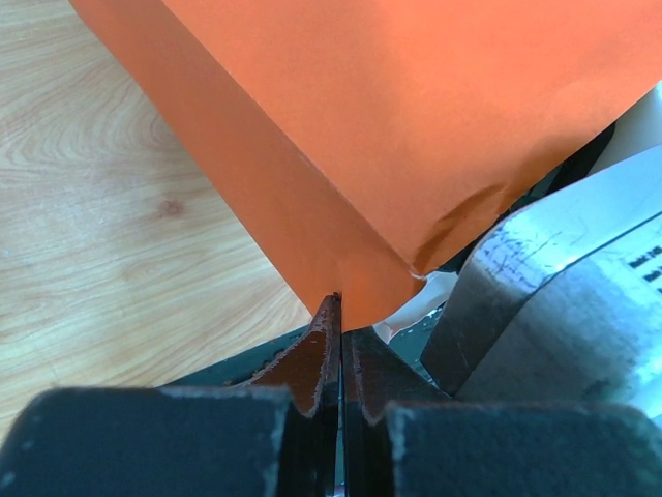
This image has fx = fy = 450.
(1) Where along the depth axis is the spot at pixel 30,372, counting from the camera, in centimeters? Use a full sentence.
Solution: The camera sees the spot at pixel 30,372 at a depth of 28.4 cm.
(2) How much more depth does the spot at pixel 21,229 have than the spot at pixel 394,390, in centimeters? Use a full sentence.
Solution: Subtracting the depth of the spot at pixel 394,390 from that of the spot at pixel 21,229 gives 19.3 cm.
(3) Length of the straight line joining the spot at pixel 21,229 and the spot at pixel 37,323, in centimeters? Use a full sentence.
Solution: The spot at pixel 37,323 lies at a distance from the spot at pixel 21,229 of about 5.9 cm.
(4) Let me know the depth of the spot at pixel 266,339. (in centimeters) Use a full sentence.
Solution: The spot at pixel 266,339 has a depth from the camera of 33.9 cm.
